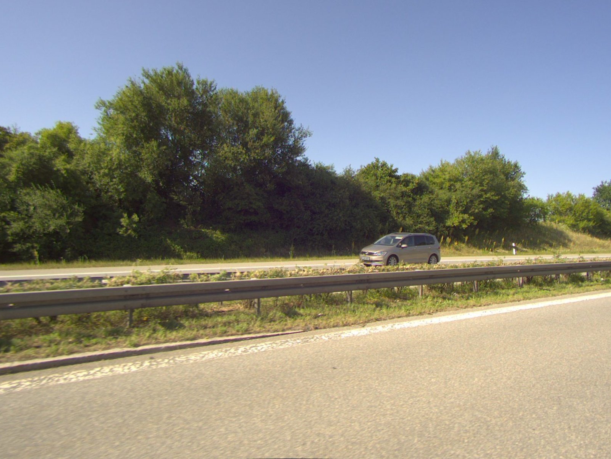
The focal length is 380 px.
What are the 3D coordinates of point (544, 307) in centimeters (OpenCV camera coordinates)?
(467, 147, 752)

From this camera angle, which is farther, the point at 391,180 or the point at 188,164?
the point at 391,180

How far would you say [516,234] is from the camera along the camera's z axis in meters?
42.8

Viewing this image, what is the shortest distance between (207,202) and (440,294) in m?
19.5

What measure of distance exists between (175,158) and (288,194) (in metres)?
7.84

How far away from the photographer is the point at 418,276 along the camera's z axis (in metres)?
7.97

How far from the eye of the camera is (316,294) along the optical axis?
7.34 meters

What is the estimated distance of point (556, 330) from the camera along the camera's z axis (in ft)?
18.9

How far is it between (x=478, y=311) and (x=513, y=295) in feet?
7.70

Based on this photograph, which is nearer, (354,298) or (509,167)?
(354,298)

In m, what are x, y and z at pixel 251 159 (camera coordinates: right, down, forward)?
(-3.36, -4.16, 23.18)

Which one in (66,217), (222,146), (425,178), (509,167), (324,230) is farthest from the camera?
(509,167)

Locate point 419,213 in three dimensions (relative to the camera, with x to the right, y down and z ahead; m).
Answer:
(10.08, -1.36, 33.74)

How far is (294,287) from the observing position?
6399 millimetres

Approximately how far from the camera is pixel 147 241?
67.1ft

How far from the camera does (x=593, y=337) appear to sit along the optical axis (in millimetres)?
5535

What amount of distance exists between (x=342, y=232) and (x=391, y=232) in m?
6.73

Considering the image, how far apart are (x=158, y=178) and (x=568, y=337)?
21.7 m

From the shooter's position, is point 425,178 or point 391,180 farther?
point 425,178

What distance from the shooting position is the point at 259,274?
5956 millimetres

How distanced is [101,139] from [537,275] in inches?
924

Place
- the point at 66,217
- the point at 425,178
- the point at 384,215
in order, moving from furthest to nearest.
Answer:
the point at 425,178
the point at 384,215
the point at 66,217

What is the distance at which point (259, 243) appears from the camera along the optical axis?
2424cm
